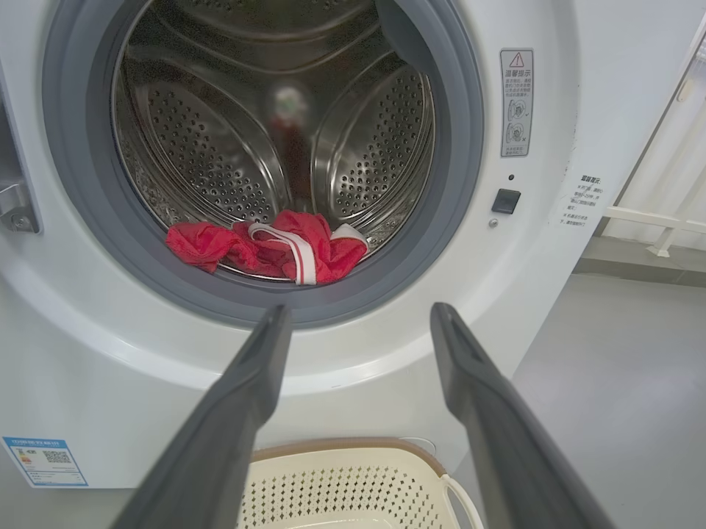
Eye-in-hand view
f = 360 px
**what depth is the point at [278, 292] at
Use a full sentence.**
Seen from the camera, the point at [278, 292] lies at a depth of 40.0 centimeters.

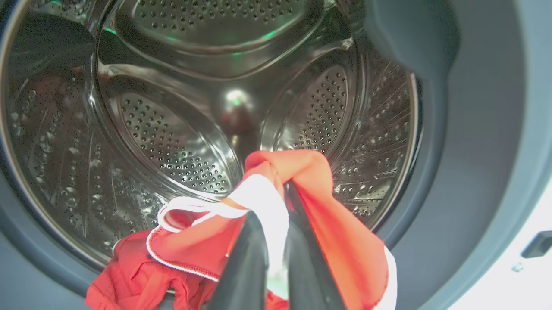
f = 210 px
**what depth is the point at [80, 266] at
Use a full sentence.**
Seen from the camera, the point at [80, 266] lies at a depth of 19.1 centimeters.

